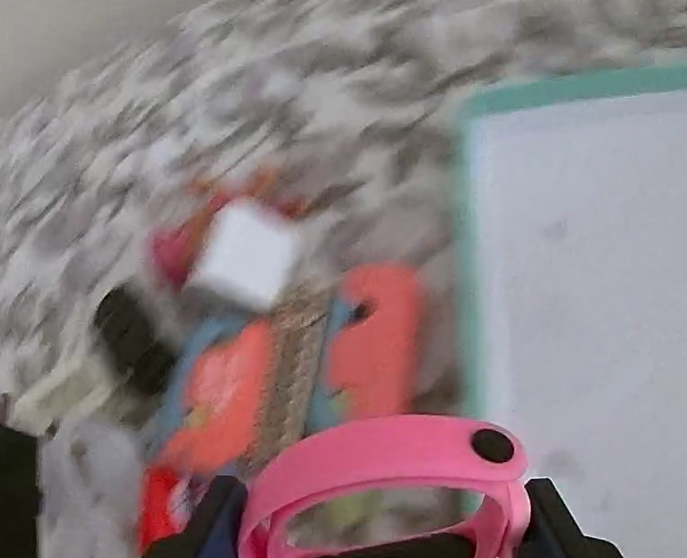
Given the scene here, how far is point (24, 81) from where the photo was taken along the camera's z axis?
64.0 centimetres

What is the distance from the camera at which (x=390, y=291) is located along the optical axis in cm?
21.1

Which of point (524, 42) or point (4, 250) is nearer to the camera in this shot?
point (524, 42)

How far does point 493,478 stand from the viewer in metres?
0.085

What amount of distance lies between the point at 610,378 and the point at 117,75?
20.65 inches

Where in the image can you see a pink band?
(384, 508)

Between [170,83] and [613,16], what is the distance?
0.343 meters

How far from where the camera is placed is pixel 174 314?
0.283 metres

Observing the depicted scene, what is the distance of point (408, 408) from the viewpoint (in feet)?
0.638

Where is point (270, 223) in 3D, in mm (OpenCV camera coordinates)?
(-33, -25, 249)

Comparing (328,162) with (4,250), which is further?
(4,250)

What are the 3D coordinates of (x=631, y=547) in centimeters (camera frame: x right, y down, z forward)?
(9.1, 8.4, 14.3)

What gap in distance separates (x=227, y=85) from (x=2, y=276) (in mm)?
240

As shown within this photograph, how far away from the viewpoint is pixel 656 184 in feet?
0.668

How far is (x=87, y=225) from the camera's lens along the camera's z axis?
37.0 centimetres

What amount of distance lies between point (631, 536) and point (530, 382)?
6.6 cm

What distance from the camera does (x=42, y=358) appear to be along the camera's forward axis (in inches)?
12.55
